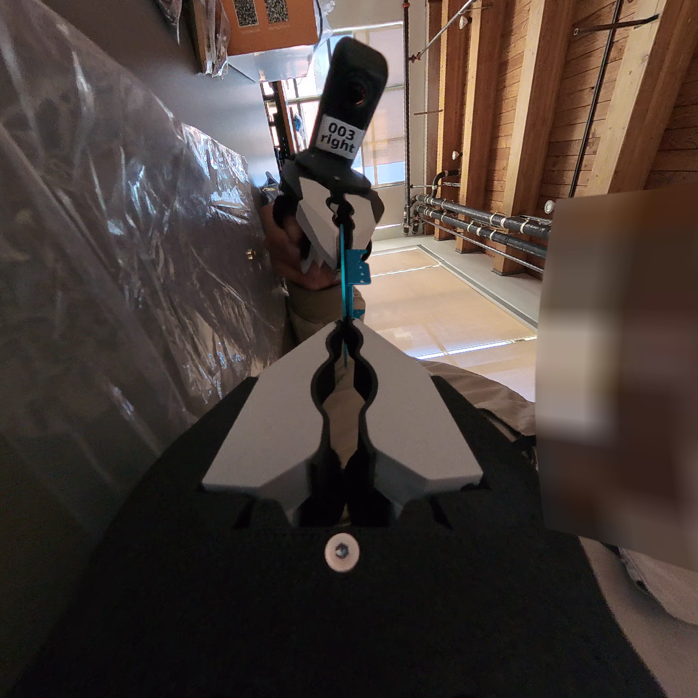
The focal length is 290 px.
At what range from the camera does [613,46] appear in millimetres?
2408

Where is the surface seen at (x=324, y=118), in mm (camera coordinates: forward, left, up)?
(251, 21, 198)

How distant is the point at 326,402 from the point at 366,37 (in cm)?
664.4

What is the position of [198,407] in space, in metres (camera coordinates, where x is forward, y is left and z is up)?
(0.120, 0.061, -0.024)

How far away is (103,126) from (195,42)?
16.7 centimetres

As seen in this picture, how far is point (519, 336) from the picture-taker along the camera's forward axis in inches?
110.86

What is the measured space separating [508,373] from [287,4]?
102.75 inches

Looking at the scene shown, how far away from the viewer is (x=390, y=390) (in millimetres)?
90

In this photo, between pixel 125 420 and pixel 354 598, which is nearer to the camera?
pixel 354 598

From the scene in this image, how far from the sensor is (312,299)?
13.95 inches

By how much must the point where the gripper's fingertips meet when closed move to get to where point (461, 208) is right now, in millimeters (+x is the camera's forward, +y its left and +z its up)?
(4002, -1602, 1979)

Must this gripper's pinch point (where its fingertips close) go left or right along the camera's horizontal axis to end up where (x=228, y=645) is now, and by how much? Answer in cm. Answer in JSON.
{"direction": "left", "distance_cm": 1.7}

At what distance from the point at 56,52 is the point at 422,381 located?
0.443ft

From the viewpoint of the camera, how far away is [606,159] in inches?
90.54

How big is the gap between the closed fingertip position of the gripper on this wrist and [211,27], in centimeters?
22.7

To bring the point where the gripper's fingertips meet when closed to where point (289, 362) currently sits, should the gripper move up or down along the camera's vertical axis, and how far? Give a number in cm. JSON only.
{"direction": "down", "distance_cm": 1.9}

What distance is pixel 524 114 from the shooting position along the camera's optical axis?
10.070ft

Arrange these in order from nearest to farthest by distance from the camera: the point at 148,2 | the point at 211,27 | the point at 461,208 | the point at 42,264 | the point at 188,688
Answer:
the point at 188,688, the point at 42,264, the point at 148,2, the point at 211,27, the point at 461,208

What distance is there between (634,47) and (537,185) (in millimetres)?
1407

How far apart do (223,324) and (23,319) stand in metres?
0.11

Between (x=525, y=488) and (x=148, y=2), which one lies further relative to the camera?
(x=148, y=2)

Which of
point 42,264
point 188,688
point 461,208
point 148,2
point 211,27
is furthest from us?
point 461,208

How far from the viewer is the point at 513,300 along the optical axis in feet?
10.77

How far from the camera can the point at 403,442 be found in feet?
0.24

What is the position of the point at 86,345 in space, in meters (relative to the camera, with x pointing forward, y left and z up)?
(0.071, 0.064, 0.001)

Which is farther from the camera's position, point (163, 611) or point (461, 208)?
point (461, 208)

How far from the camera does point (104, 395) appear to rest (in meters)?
0.07
